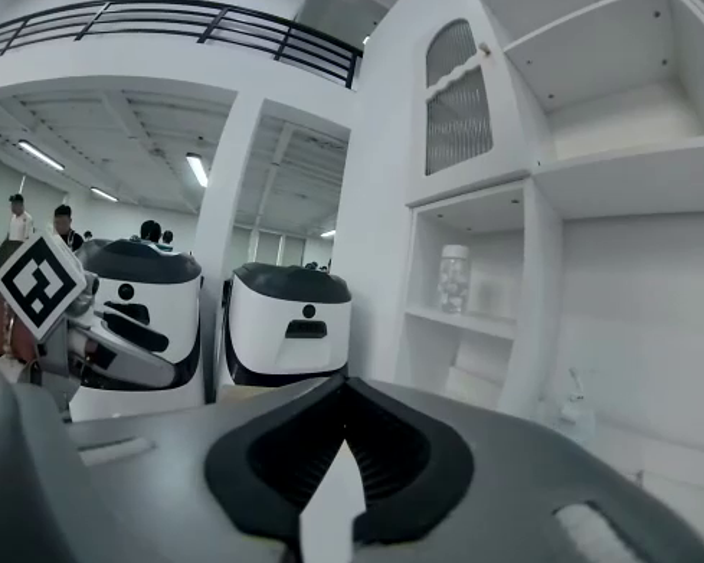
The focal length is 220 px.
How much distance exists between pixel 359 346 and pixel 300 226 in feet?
16.42

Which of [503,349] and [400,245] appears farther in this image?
[400,245]

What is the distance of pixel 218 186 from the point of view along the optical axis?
121.8cm

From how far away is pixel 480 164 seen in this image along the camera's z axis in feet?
1.09

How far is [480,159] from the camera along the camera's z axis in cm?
33.1

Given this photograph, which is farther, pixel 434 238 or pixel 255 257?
pixel 255 257

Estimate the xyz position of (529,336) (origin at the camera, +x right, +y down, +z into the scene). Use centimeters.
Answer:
(26.8, 8.5, 27.5)

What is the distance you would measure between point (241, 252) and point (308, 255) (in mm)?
1924

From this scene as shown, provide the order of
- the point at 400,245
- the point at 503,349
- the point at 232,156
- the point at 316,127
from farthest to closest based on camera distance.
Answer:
the point at 316,127 > the point at 232,156 > the point at 400,245 > the point at 503,349

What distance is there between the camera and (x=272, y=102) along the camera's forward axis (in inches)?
51.81

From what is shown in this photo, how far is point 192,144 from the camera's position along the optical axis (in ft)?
7.04

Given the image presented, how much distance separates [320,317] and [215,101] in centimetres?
187.1

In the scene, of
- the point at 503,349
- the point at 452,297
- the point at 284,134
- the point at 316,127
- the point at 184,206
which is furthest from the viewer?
the point at 184,206

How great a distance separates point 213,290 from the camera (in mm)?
1258

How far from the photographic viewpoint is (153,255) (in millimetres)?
568

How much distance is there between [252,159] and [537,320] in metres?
3.16

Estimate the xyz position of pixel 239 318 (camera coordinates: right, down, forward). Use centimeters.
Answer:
(-42.8, 14.6, 77.1)

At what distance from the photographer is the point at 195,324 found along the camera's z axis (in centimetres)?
73.7

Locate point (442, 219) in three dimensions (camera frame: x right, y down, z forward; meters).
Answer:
(0.227, -0.153, 0.509)

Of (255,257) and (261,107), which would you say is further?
(255,257)

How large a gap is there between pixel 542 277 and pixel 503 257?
25.3 centimetres

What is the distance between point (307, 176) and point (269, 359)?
2.96 metres

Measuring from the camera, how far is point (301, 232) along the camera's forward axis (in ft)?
19.56
